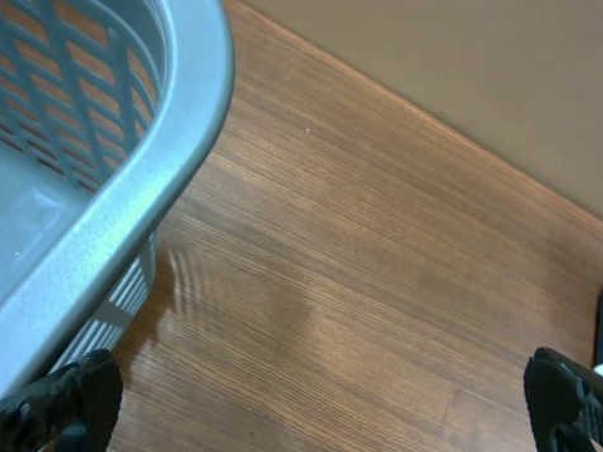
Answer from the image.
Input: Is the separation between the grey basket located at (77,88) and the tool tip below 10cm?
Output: Nope.
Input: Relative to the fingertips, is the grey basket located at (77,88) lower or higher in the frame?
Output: Higher.
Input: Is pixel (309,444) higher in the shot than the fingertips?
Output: Nope.
